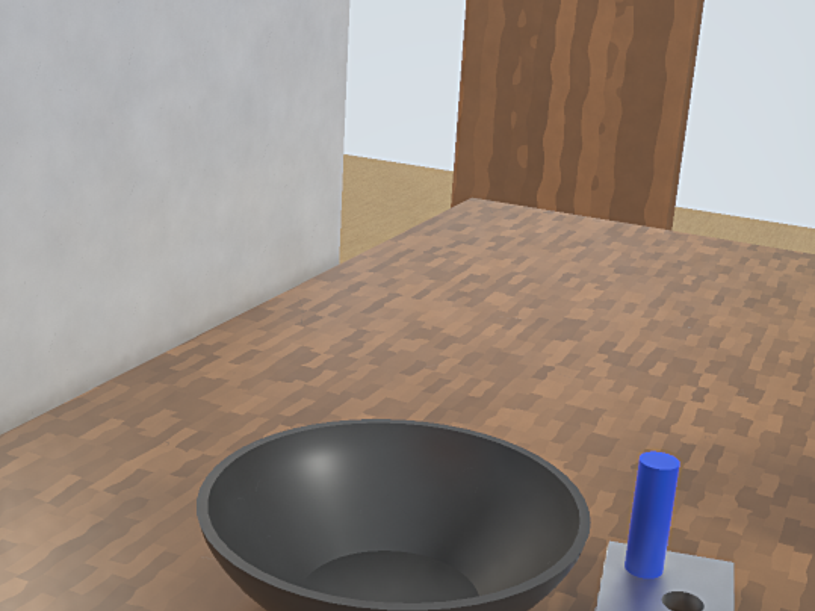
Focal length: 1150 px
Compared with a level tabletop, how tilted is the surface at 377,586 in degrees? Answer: 0 degrees.
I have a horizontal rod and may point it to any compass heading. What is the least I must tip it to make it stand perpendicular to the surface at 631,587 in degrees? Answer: 90 degrees.
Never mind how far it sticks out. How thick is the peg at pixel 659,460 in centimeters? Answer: 1.7 centimeters.
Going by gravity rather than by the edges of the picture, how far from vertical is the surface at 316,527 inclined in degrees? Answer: 46 degrees.
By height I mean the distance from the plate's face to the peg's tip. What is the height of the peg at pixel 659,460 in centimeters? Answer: 5.2 centimeters.
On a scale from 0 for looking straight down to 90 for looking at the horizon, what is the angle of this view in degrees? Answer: 71 degrees.
